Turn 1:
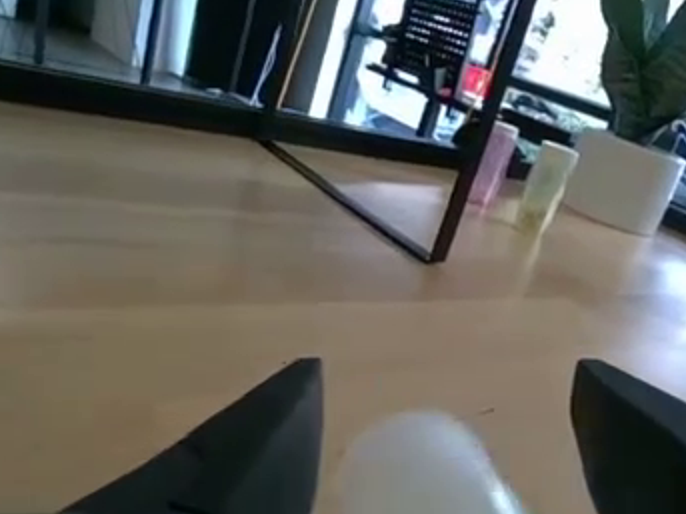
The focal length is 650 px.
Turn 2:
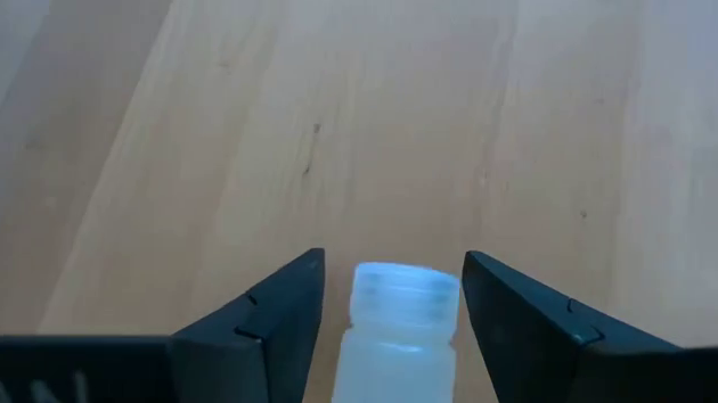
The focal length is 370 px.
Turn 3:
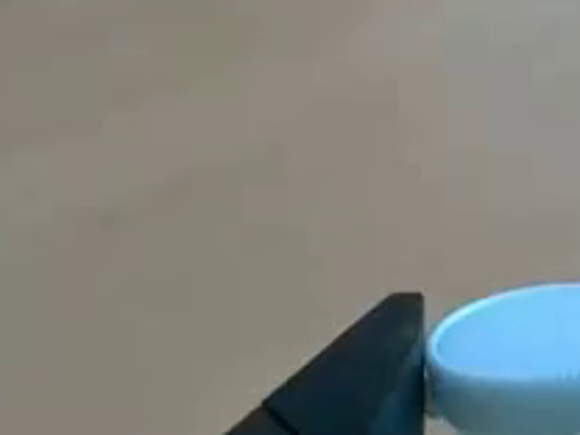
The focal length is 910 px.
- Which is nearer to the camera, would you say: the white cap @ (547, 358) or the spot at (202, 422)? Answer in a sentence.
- The white cap @ (547, 358) is the nearer one.
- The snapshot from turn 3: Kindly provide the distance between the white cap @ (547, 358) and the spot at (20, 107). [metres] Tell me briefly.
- Straight line: 0.18 metres.
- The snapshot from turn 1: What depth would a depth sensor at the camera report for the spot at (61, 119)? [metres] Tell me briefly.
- Roughly 0.38 metres.
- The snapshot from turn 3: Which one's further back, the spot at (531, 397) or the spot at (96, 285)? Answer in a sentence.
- It would be the spot at (96, 285).
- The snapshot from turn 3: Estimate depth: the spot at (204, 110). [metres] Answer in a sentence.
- Its depth is about 0.23 metres.
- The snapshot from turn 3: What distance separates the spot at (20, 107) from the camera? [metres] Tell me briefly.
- Close to 0.24 metres.
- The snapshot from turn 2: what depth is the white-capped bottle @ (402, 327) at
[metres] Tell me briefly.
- About 0.09 metres from the camera.
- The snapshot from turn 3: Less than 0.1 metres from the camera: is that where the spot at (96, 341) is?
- no
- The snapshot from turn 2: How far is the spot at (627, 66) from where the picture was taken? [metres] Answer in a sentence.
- Its depth is about 0.14 metres.
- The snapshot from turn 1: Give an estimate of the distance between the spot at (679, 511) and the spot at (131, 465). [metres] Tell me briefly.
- Close to 0.12 metres.
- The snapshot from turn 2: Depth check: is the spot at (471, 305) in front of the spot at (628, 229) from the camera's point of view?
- yes
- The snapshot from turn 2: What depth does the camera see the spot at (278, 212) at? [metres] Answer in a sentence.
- The camera is 0.13 metres from the spot at (278, 212).
